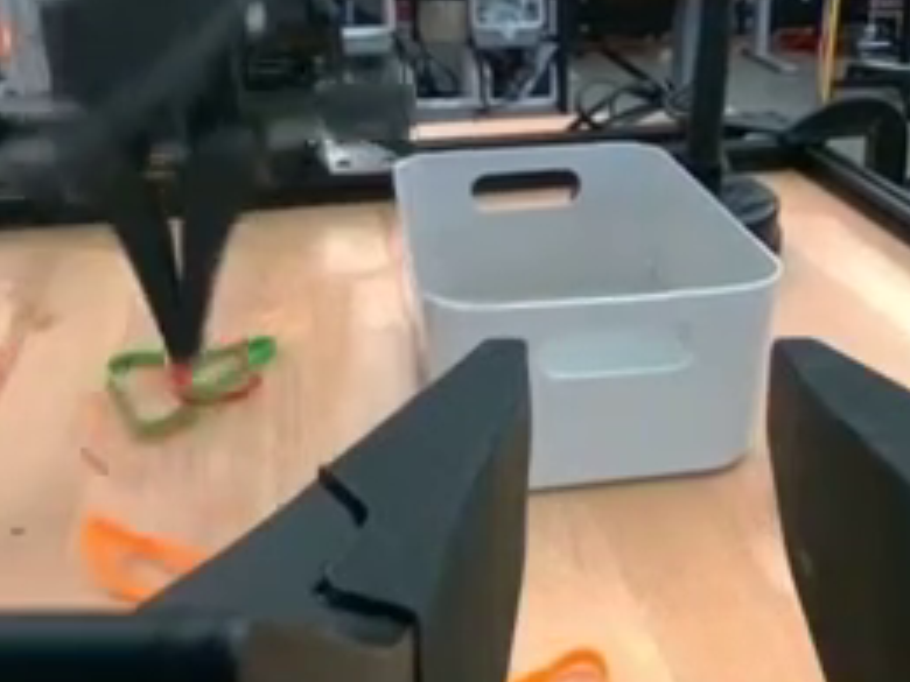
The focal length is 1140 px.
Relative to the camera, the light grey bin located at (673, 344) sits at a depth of 41.8cm.
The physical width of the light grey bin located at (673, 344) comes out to 13.1cm.
